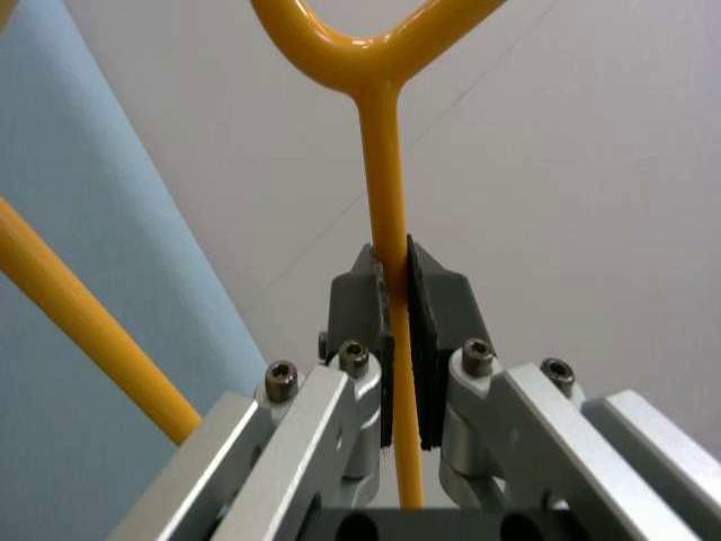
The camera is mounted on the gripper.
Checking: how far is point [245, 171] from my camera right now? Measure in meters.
0.610 meters

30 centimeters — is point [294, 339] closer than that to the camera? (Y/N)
N

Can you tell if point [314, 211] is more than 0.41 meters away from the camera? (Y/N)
Y

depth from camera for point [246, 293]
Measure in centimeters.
61.4 centimeters

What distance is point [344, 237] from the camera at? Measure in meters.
0.613 meters

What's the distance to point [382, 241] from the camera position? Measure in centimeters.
12.1 centimeters

